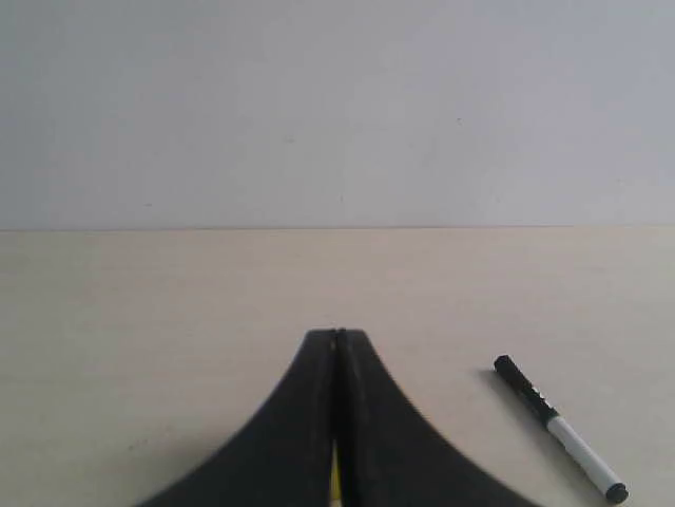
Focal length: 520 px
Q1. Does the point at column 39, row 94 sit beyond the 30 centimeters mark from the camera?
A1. Yes.

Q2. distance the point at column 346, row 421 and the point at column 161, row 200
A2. 61.2 centimeters.

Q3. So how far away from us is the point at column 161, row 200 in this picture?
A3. 65.6 centimeters.

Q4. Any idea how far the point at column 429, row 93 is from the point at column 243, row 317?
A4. 36.8 centimeters.

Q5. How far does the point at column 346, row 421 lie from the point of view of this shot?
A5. 8.9 centimeters.

